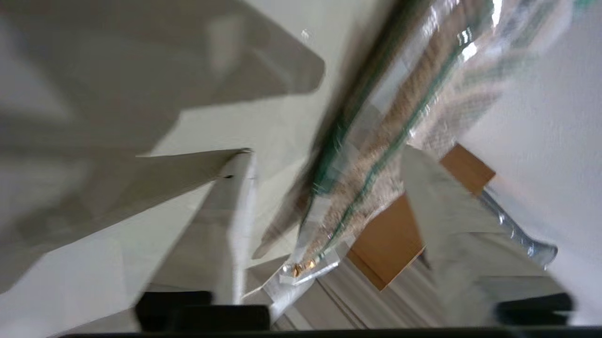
Of point 186,20 and point 162,179, the shallower in depth is point 186,20.
Measured from the camera, point 124,80 is 8.5 centimeters away.
As for point 201,50 and point 177,171, the farther away is point 177,171.
The vector from point 124,80 to point 196,27 has a length of 2.6 centimeters.
Point 162,179 and point 177,171 are 0.7 centimeters apart.
Point 197,45 appears at a camera distance of 9.5 centimeters.
The 3D distance between point 201,50 and point 197,45 comes to 0.2 centimeters.
Along the camera's viewing axis, point 196,27 is 9.2 centimeters out.
